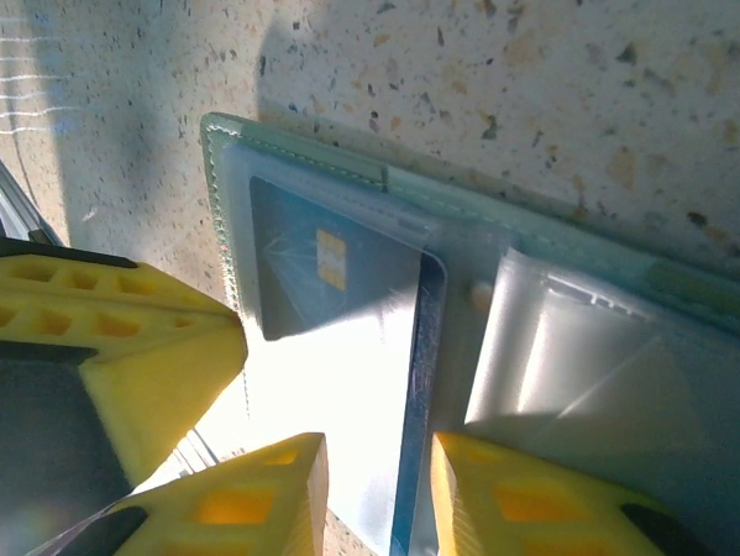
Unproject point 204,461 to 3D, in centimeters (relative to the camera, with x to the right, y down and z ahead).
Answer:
(-8.6, 9.6, 25.2)

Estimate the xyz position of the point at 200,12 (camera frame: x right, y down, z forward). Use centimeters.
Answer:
(-4.1, -6.4, 11.6)

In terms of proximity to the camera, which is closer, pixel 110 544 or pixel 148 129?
pixel 110 544

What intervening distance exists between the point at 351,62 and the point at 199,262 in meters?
0.104

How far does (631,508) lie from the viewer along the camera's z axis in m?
0.061

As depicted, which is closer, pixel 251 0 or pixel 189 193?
pixel 251 0

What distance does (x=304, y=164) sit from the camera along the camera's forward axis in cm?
9.8

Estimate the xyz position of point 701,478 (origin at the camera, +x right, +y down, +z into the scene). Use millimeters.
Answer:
(42, 25, 60)

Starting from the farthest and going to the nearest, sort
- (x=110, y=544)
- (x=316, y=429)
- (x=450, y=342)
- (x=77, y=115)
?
1. (x=77, y=115)
2. (x=316, y=429)
3. (x=450, y=342)
4. (x=110, y=544)

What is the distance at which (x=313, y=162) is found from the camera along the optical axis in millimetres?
98

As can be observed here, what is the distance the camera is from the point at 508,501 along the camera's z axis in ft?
0.229

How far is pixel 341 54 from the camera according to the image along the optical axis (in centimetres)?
8.7

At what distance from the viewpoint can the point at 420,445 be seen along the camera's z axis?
3.88 inches

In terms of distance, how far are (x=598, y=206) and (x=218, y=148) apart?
9.3cm

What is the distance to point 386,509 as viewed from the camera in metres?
0.117

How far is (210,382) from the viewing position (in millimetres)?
117

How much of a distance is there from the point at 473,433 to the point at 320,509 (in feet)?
0.098

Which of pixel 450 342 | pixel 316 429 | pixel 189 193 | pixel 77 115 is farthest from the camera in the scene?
pixel 77 115

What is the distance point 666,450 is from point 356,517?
90 mm

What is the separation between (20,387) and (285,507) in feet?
0.201

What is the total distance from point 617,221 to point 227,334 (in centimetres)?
9.0

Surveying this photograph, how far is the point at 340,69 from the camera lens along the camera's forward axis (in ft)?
0.291
